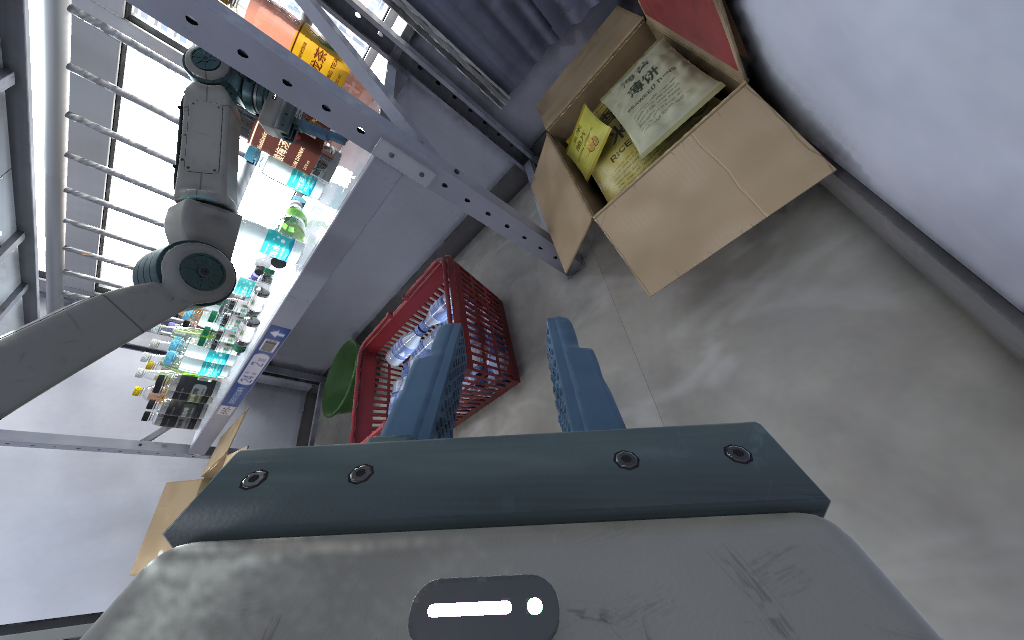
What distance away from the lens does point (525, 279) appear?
1000 mm

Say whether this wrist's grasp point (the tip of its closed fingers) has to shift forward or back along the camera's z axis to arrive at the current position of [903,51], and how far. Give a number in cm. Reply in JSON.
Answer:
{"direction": "forward", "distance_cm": 8.1}

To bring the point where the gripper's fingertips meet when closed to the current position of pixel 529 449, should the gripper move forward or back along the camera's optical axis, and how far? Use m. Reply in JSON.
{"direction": "back", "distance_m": 0.092}

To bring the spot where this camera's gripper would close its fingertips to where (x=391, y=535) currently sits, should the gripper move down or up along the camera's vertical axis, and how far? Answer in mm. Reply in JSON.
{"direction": "down", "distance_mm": 25}

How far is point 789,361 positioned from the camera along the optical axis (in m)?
0.502

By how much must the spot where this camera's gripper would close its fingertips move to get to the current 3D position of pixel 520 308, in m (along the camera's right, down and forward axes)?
(0.026, -0.040, 0.812)

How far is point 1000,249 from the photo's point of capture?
0.294m

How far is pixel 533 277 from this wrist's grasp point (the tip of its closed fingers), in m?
0.825

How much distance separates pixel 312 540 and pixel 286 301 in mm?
884

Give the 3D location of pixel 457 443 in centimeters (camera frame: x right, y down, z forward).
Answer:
(-1.1, 2.6, 7.4)

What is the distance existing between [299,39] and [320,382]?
157.9 cm

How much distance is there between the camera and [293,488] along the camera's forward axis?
6.7 centimetres

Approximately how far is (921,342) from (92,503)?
7.405 feet

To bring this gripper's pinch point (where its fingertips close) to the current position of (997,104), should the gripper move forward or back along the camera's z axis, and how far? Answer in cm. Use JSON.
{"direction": "forward", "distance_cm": 4.5}

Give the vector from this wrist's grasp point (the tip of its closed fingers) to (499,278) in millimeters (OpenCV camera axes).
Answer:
(-35, -135, 933)

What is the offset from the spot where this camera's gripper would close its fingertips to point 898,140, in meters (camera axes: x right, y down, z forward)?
(0.344, -0.167, 0.154)

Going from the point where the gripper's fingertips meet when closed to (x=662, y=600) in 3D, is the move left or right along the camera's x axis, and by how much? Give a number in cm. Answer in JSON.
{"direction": "right", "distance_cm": 2.2}

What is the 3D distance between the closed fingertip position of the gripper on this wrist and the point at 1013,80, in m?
0.302

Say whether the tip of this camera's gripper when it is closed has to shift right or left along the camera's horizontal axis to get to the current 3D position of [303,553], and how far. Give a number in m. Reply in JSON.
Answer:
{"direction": "left", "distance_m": 0.029}

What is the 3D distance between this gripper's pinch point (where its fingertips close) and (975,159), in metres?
0.360
